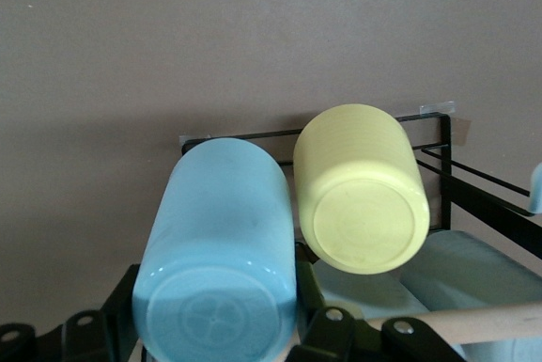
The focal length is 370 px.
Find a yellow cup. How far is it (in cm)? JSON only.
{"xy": [363, 194], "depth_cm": 15.7}
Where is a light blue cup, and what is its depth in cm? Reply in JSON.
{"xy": [218, 251], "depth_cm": 11.7}
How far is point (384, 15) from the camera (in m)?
0.297
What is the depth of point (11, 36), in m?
0.291
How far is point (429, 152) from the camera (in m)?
0.320
